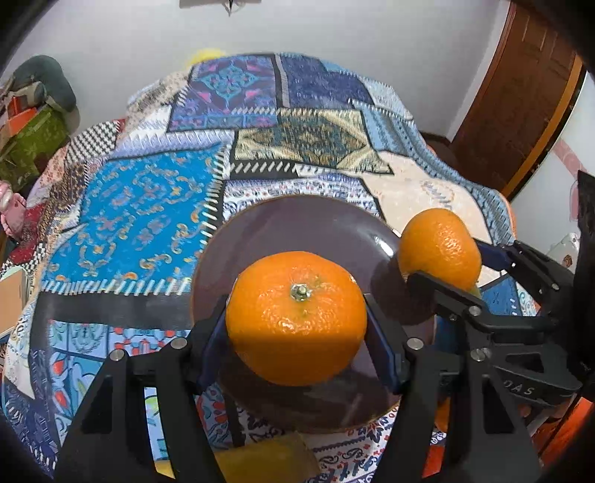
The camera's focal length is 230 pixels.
the surface at <294, 311> range from camera - 3 inches
measured distance the surface at <222, 65> to the surface at <294, 311> - 21 inches
measured depth of the surface at <227, 268> - 6 inches
measured depth of the surface at <222, 65> - 15 inches
the surface at <458, 106> to the surface at <307, 310> depth separation - 54 inches
camera range to the surface at <430, 99> - 55 inches
the surface at <264, 392> to the surface at <307, 310> straight line - 3 inches
Euclidean the surface at <458, 106>–the surface at <430, 99> - 16 inches
